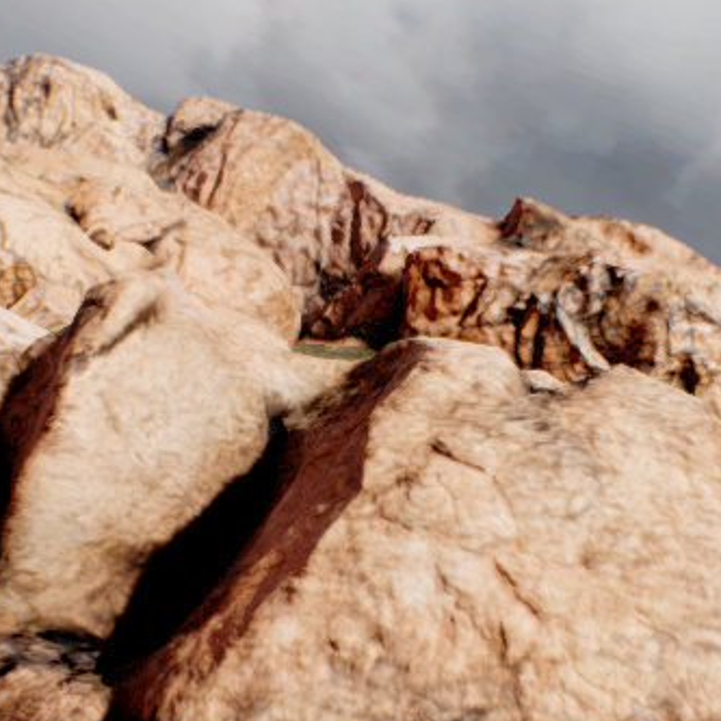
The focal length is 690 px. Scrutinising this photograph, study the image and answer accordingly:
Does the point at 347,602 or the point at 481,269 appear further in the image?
the point at 481,269

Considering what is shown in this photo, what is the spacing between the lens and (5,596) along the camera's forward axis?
4.60 m

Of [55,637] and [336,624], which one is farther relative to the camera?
[55,637]

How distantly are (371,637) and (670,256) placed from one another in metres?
83.4

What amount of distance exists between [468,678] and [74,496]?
317 cm

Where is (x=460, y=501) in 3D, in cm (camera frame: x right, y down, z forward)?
(47, 68, 319)

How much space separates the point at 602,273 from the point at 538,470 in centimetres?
5930

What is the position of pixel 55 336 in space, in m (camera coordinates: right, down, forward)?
(-2.89, -0.18, 6.82)

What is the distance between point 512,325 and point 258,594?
57776 mm

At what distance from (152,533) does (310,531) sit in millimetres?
2024

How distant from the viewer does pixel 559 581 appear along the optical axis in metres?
2.91

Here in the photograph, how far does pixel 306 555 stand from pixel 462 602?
2.58 feet

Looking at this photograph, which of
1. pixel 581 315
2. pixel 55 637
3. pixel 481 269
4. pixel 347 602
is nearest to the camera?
pixel 347 602

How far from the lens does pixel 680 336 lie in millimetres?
54795

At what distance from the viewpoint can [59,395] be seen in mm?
5047

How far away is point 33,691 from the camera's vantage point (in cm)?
354

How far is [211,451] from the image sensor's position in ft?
18.3

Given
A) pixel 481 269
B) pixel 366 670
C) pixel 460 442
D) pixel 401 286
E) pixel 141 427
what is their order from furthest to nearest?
1. pixel 401 286
2. pixel 481 269
3. pixel 141 427
4. pixel 460 442
5. pixel 366 670

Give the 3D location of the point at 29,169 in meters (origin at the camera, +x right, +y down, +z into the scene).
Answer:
(-30.63, -17.23, 68.31)

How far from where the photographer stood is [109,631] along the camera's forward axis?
4660 mm

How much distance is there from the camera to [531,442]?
11.4 feet

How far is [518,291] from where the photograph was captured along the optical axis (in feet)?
200
